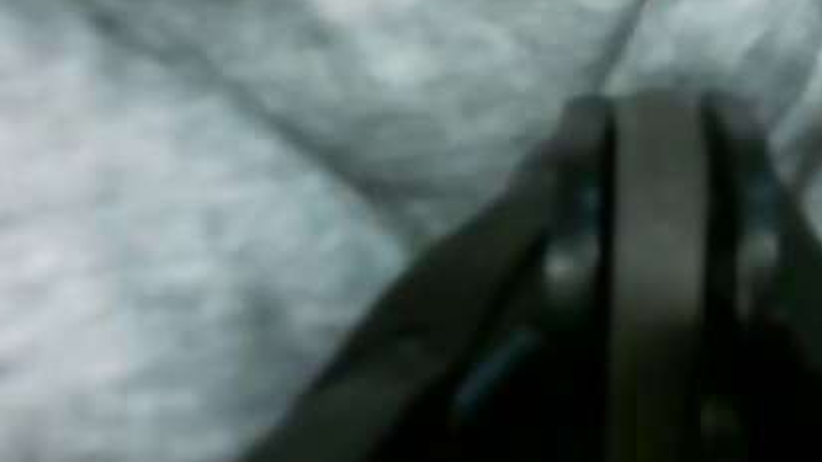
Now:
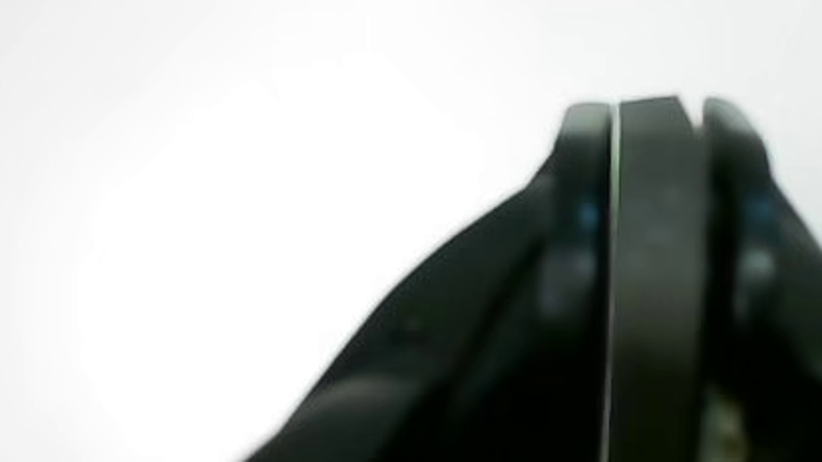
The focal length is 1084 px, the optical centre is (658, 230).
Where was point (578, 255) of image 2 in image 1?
on the gripper
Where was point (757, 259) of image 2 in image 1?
on the gripper
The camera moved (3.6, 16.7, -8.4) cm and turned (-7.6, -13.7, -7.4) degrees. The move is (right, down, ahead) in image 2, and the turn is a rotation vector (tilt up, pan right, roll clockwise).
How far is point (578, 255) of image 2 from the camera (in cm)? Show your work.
In image 1: it moves with the camera, so can't triangulate
Estimated depth ≈ 9.5 cm
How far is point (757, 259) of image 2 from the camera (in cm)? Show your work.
In image 1: it moves with the camera, so can't triangulate
Estimated depth ≈ 9.6 cm
